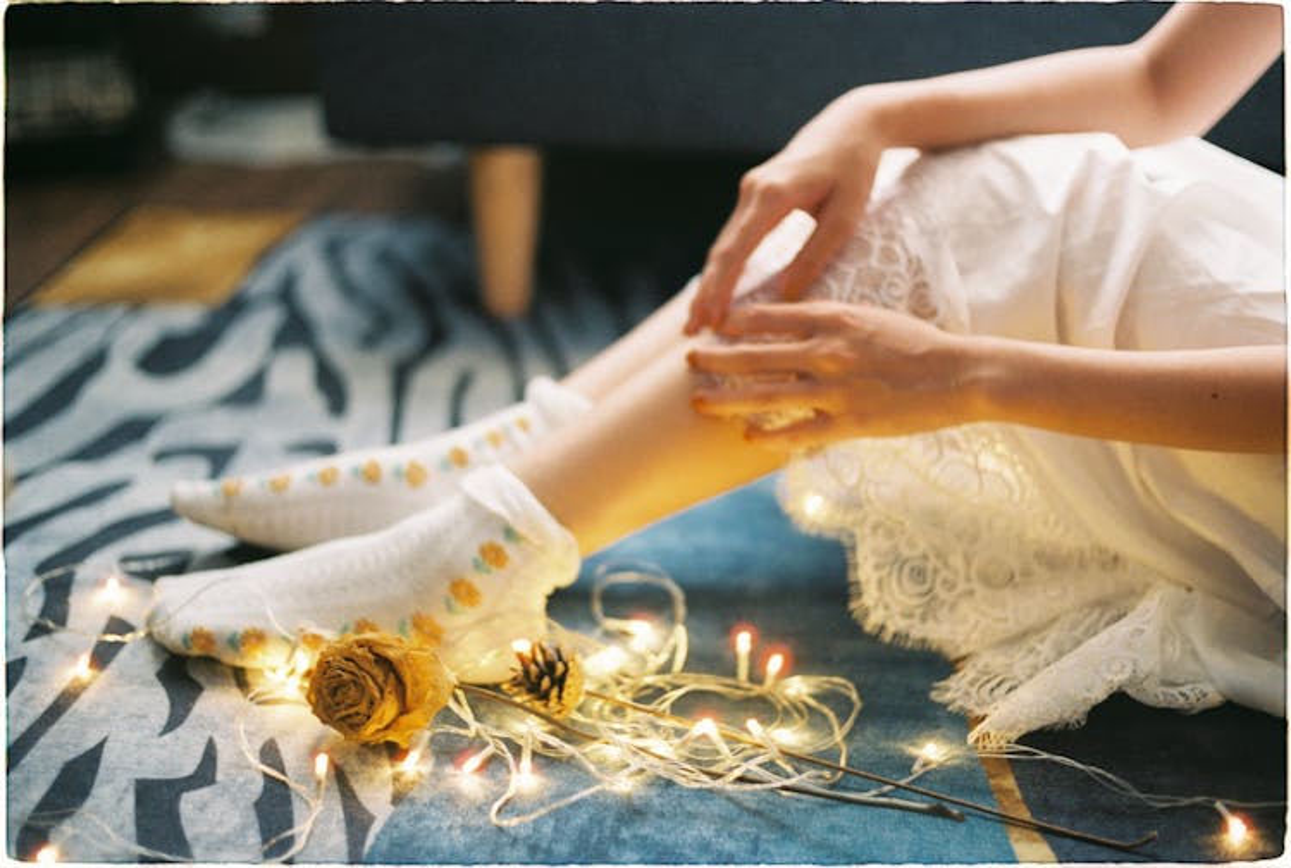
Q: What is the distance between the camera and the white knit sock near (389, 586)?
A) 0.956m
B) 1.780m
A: A) 0.956m
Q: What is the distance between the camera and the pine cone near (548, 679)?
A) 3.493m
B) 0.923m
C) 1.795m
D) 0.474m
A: B) 0.923m
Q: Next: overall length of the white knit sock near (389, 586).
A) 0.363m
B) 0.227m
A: B) 0.227m
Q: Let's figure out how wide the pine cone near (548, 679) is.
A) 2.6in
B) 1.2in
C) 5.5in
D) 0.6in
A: B) 1.2in
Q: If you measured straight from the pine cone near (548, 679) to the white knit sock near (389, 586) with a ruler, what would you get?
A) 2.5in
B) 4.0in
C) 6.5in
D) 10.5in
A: B) 4.0in
